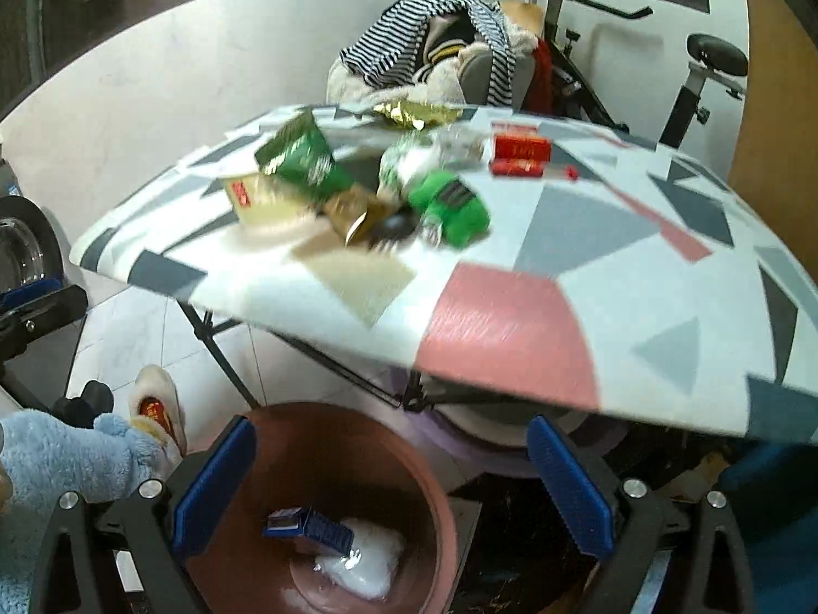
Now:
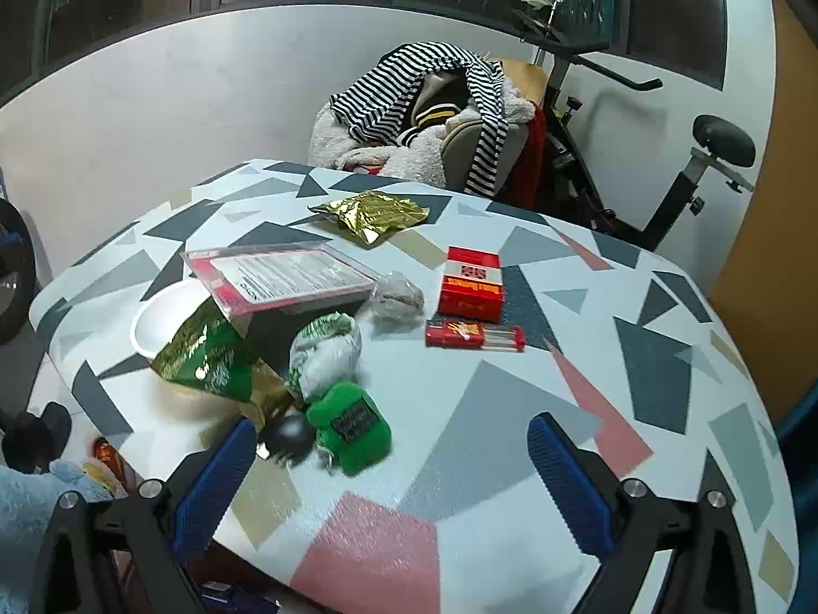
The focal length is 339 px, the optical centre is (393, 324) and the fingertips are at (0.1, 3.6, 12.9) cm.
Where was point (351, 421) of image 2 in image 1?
[453, 192]
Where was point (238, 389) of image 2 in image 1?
[338, 180]
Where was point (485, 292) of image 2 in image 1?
[533, 142]
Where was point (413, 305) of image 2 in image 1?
[474, 153]
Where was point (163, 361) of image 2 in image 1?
[263, 157]
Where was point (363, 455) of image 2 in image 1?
[471, 219]
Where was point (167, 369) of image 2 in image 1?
[268, 163]
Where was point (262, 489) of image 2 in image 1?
[370, 276]
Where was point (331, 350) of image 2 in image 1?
[420, 154]
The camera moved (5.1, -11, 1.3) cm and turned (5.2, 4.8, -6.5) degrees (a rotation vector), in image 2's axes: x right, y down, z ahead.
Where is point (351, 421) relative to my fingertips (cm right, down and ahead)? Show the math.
Same point in image 1: (453, 192)
Lens distortion: small
With the camera's turn undone = (453, 192) rotated by (-5.2, -4.8, 6.5) degrees = (435, 233)
Parallax in y = 233 - 421 = -188 px
Pixels from centre = 233 - 324 = -91 px
Depth = (focal length * move down - pixels from centre * move ahead) / parallax = (339 * (-11) - (-91) * 1.3) / (-188) = (-3729 - (-118.3)) / (-188) = -3610.7 / (-188) = 19.2 cm
Right of the camera: about -2.5 cm
Down from the camera: about 5.7 cm
Offset = (right, down, depth) - fingertips = (-2.5, 5.7, 19.2) - (0.1, 3.6, 12.9) = (-2.6, 2.1, 6.3) cm
Between the fingers? no
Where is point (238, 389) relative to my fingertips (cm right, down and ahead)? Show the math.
Same point in image 1: (338, 180)
Lens distortion: too large to triangulate
Estimated depth: about 17.9 cm
Right of the camera: about -8.9 cm
Down from the camera: about 3.8 cm
Offset = (right, down, depth) - fingertips = (-8.9, 3.8, 17.9) - (0.1, 3.6, 12.9) = (-9.0, 0.2, 5.0) cm
Between the fingers? no
